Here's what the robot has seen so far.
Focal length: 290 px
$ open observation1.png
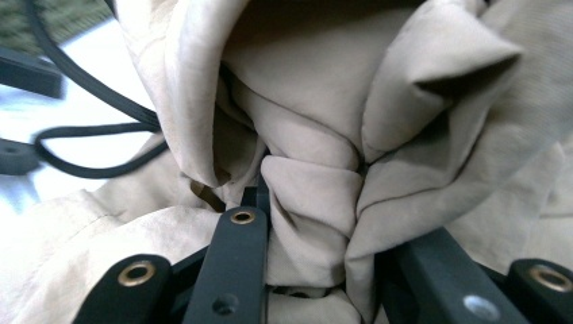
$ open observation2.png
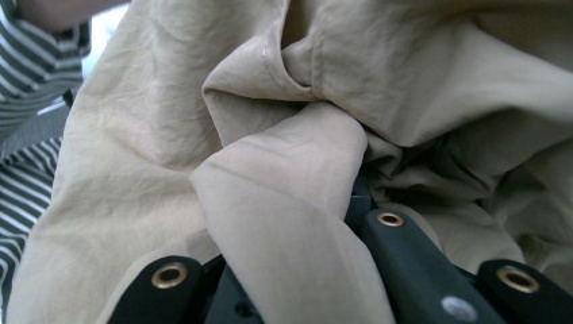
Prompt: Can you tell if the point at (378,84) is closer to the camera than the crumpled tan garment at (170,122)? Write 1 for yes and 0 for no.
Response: 1

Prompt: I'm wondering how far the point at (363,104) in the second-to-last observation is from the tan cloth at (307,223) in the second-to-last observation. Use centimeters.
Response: 3.2 centimetres

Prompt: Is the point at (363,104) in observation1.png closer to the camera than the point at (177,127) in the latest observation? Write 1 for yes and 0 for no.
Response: 1

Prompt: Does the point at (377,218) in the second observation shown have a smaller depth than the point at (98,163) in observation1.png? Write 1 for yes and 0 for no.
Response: 1

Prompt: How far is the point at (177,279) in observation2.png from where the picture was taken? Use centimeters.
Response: 6.1 centimetres

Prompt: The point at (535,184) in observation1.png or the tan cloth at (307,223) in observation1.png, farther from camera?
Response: the point at (535,184) in observation1.png

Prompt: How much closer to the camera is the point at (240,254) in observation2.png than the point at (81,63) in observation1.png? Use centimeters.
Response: 13.3 centimetres

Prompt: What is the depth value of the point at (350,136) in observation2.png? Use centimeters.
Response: 8.7 centimetres

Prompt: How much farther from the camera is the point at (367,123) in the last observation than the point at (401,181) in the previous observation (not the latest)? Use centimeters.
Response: 3.1 centimetres

